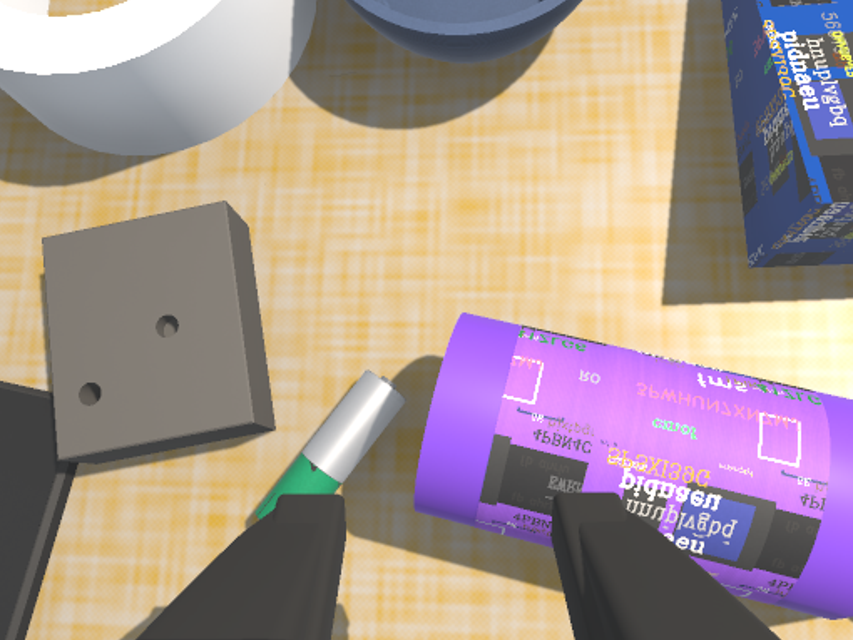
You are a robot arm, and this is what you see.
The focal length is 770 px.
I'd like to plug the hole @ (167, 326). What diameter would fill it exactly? 0.6 centimetres
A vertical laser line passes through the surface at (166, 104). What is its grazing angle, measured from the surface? 0°
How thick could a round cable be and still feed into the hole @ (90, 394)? 0.6 centimetres
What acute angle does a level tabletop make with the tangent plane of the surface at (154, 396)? 0°
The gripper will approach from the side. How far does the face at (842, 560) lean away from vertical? 60°
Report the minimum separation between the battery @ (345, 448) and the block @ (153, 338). 1.2 centimetres
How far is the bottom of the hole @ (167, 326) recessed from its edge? 0.5 centimetres
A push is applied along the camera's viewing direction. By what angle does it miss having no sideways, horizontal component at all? 15°
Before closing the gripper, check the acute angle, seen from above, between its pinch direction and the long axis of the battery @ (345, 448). 52°
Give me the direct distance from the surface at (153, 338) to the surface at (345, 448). 6.1 centimetres
